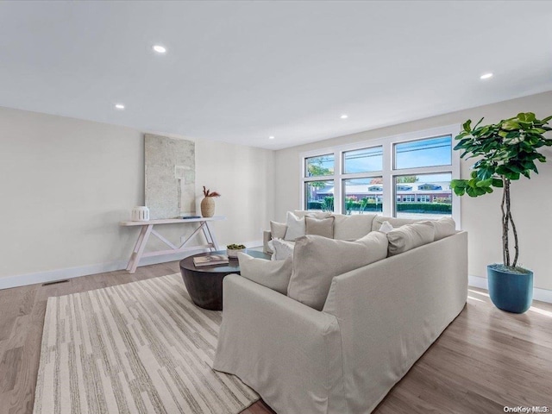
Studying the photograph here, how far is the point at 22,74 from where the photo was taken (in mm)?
2410

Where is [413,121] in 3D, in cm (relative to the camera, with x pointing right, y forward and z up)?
(213, 395, 133)

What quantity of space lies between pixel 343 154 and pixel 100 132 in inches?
166

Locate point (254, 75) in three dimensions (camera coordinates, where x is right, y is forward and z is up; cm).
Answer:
(-21, 247, 128)

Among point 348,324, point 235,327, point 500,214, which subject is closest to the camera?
point 348,324

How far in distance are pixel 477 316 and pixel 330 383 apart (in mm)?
2296

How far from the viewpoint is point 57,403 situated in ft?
4.66

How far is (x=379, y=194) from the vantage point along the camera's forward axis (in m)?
4.48

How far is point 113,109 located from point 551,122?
5291 millimetres

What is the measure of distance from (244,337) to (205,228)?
3676 mm

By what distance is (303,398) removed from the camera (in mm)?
1167

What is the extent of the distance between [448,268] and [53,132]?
5.10 meters

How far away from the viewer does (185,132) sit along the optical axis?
460cm

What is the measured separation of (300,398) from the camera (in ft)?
3.87

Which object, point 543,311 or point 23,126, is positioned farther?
point 23,126

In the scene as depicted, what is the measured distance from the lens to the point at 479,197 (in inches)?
131

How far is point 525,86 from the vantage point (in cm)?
277

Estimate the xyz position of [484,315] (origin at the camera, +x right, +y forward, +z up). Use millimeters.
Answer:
(2082, 2547, -1082)

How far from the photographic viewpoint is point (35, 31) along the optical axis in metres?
1.80

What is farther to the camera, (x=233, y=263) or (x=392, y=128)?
(x=392, y=128)

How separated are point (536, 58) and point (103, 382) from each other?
4125 millimetres

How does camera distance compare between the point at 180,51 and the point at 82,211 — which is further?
the point at 82,211

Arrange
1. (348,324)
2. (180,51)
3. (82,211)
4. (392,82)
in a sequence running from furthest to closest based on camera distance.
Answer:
(82,211)
(392,82)
(180,51)
(348,324)
